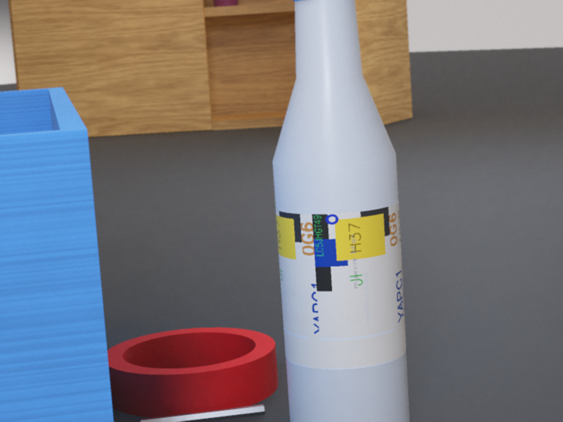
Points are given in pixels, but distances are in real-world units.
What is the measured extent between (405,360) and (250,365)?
99mm

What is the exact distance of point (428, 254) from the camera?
1.045m

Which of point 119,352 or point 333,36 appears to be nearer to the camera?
point 333,36

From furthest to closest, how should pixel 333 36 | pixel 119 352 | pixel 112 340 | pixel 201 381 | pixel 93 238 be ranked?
1. pixel 112 340
2. pixel 119 352
3. pixel 201 381
4. pixel 333 36
5. pixel 93 238

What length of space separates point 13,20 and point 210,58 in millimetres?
412

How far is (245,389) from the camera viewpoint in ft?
2.175

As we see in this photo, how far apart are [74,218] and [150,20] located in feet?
6.485

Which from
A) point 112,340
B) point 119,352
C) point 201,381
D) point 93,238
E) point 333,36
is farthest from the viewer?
point 112,340

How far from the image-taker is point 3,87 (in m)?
5.290

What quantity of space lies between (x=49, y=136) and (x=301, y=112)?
0.157 metres

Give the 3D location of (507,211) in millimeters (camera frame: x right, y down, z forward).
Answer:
(229, 0, 1240)

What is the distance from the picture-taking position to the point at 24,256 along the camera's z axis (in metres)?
0.458

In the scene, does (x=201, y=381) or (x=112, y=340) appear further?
(x=112, y=340)

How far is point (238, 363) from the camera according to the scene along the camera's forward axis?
0.663 metres

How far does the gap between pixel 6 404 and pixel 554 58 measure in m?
4.347

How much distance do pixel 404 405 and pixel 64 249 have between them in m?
0.216

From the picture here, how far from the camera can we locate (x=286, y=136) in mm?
583

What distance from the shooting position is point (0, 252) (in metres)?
0.456

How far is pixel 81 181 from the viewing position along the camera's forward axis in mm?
458

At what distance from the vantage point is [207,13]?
239.7cm

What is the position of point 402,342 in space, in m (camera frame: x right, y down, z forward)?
(0.059, 0.064, 0.598)

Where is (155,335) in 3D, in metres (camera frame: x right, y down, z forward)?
(-0.075, 0.075, 0.734)
